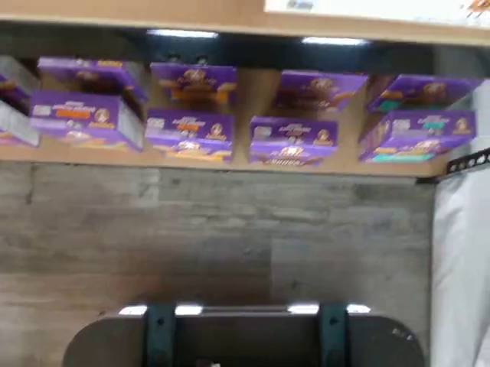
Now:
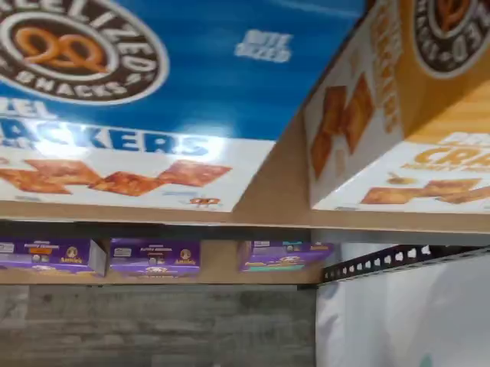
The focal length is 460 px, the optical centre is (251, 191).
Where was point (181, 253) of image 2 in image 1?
[319, 133]
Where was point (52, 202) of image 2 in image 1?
[317, 14]
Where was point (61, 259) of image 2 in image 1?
[207, 135]
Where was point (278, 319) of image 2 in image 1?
[394, 212]
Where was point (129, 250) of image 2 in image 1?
[269, 129]
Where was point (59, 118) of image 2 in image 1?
out of view
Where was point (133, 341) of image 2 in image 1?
[254, 224]
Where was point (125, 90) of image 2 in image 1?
out of view
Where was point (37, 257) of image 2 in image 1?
[185, 132]
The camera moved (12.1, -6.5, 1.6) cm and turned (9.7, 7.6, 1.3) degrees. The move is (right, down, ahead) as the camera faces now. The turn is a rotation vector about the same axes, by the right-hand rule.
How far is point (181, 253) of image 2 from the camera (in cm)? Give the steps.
In image 1: (319, 133)
Lens distortion: small
With the camera's turn undone = (319, 133) rotated by (-9.7, -7.6, -1.3) degrees = (257, 211)
Disparity in x = 257 - 181 = 76 px
Pixels from centre = 257 - 251 = 6 px
Depth = (focal length · move right - pixels from centre · move ahead) / disparity = (460 · 12.1 - 6 · 1.6) / 76 = (5566 - 9.6) / 76 = 5556.4 / 76 = 73.1 cm
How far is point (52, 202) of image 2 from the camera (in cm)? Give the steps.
In image 1: (317, 14)
Lens distortion: small
With the camera's turn undone = (317, 14) rotated by (-9.7, -7.6, -1.3) degrees = (251, 99)
Disparity in x = 251 - 52 = 199 px
Pixels from centre = 251 - 251 = 0 px
Depth = (focal length · move right - pixels from centre · move ahead) / disparity = (460 · 12.1 - 0 · 1.6) / 199 = (5566 - 0) / 199 = 5566 / 199 = 28.0 cm
